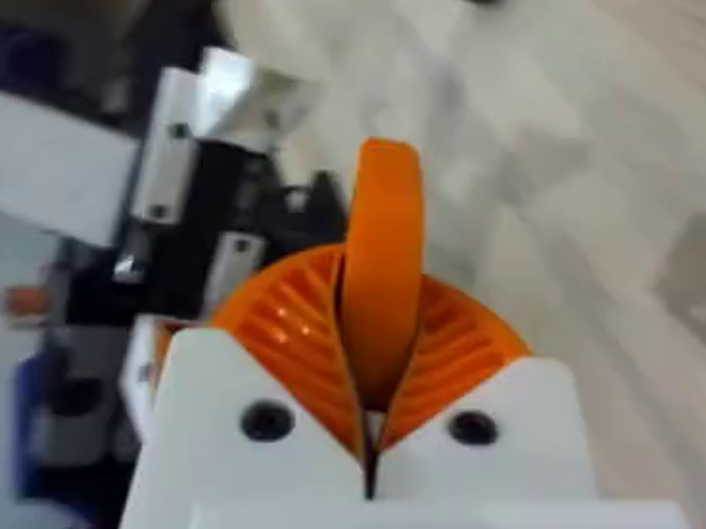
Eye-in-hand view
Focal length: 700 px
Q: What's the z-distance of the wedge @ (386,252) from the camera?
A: The camera is separated from the wedge @ (386,252) by 17.3 centimetres.
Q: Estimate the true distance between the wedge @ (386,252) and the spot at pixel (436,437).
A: The segment joining the wedge @ (386,252) and the spot at pixel (436,437) has a length of 4.9 centimetres.
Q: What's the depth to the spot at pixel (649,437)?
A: The image puts the spot at pixel (649,437) at a depth of 30.0 centimetres.
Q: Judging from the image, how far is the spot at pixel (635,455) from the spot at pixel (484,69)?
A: A straight line from the spot at pixel (635,455) to the spot at pixel (484,69) would be 24.4 centimetres long.
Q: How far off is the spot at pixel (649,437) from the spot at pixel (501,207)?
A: The estimated distance from the spot at pixel (649,437) to the spot at pixel (501,207) is 15.3 centimetres.
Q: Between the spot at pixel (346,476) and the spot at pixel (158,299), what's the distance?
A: The Euclidean distance from the spot at pixel (346,476) to the spot at pixel (158,299) measures 22.9 centimetres.
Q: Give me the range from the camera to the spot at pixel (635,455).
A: In camera coordinates, the spot at pixel (635,455) has a depth of 30.5 centimetres.
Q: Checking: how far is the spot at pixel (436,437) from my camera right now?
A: The camera sees the spot at pixel (436,437) at a depth of 14.4 centimetres.
